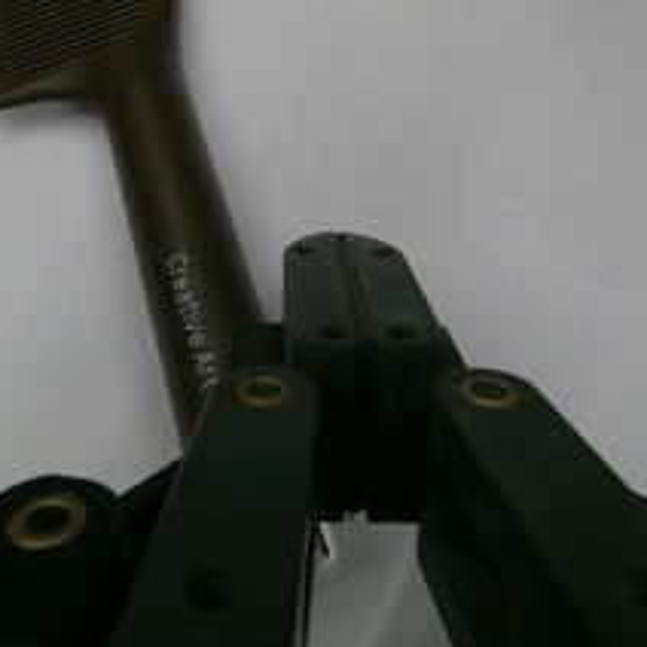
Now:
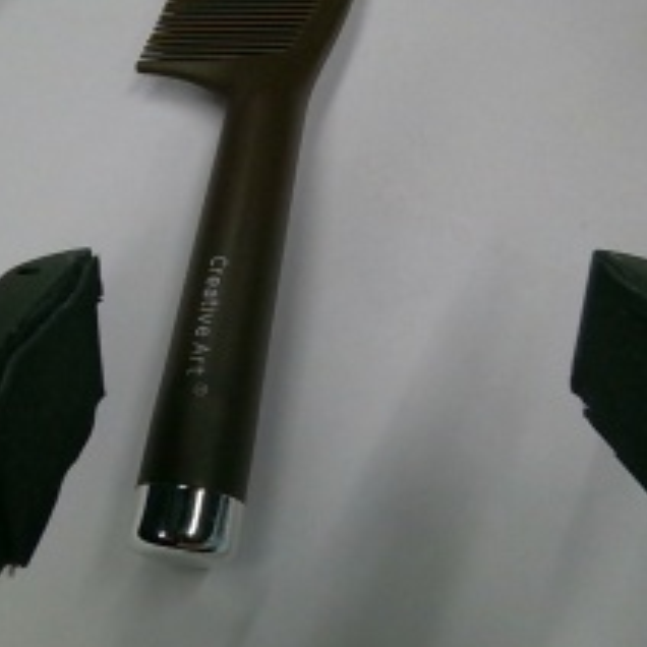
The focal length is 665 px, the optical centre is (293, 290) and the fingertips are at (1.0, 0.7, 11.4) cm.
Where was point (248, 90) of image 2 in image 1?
[118, 79]
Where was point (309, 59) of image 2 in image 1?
[163, 24]
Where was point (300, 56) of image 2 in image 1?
[152, 26]
